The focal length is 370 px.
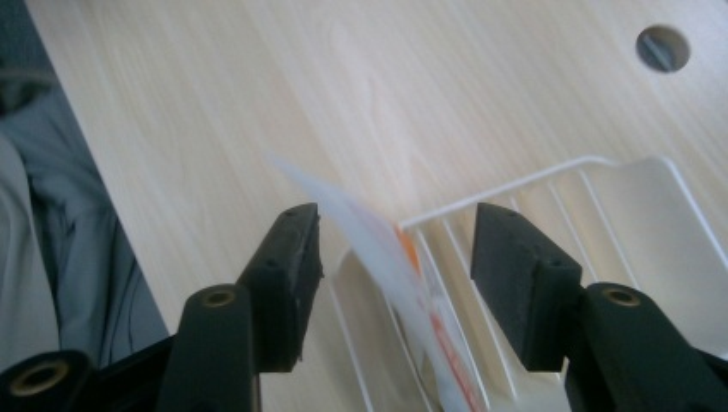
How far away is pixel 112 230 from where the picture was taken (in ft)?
1.24

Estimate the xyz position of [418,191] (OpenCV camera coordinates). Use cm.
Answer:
(4.8, -1.3, 32.8)

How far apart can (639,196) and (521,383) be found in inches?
6.64

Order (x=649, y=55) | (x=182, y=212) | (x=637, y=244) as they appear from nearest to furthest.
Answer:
(x=637, y=244) → (x=182, y=212) → (x=649, y=55)

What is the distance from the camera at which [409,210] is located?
32.5 cm

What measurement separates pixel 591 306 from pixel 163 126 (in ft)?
1.20

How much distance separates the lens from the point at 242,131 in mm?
340

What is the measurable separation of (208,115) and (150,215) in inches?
4.06

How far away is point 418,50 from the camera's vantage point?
0.35 meters

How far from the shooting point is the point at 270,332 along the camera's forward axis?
0.240 ft

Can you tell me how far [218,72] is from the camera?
350 mm

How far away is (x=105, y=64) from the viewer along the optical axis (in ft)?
1.15

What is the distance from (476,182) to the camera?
329 mm

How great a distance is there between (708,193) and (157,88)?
506mm

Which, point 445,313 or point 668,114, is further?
point 668,114

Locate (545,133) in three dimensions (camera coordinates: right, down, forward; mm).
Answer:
(164, -66, 336)

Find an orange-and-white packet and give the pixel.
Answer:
(390, 258)
